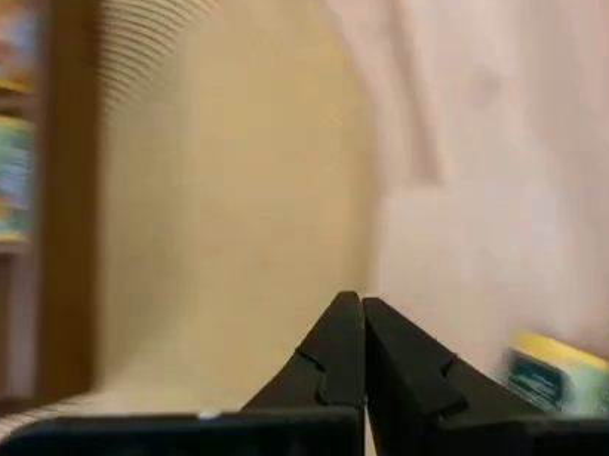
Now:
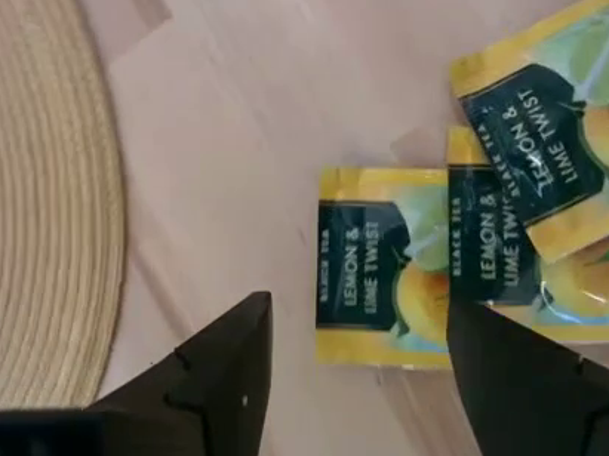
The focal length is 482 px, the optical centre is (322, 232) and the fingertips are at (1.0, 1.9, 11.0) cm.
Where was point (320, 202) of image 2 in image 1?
[511, 349]
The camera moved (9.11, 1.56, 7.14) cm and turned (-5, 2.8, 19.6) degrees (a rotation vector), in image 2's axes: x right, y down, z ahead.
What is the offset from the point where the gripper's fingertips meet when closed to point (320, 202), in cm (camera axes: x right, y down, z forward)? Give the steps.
In image 1: (511, 349)
Lens distortion: small
Corrected for the turn = (511, 349) rotated by (5, -2.8, -19.6) degrees = (503, 241)
Parallax in x = 503 − 320 = 183 px
Pixels from centre = 503 − 322 = 181 px
Depth = (focal length × move right − pixels from centre × move ahead) / parallax = (482 × 9.11 − 181 × 7.14) / 183 = (4391.02 − 1292.34) / 183 = 3098.68 / 183 = 16.9 cm
Right of the camera = (x − centre x) × depth / focal length = (320 − 322) × 16.9 / 482 = -0.1 cm
Down from the camera = (y − centre y) × depth / focal length = (202 − 232) × 16.9 / 482 = -1.1 cm
From the fingertips = (right, down, depth) − fingertips = (-0.1, -1.1, 16.9) − (1.0, 1.9, 11.0) = (-1.1, -3.0, 5.9) cm
Would the fingertips close on that exact spot? no
